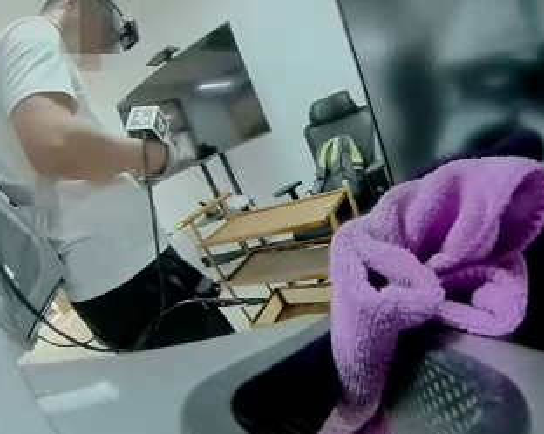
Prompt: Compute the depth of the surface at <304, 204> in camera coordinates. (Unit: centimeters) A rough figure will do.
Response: 103 cm.

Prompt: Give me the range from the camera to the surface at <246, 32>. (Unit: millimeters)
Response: 1577 mm.

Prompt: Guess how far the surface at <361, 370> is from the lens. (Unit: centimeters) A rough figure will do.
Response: 7 cm.

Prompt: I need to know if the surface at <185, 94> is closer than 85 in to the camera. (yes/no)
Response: Yes.

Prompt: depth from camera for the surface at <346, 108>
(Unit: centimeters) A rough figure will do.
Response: 144 cm.

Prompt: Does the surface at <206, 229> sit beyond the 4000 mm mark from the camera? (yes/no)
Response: No.

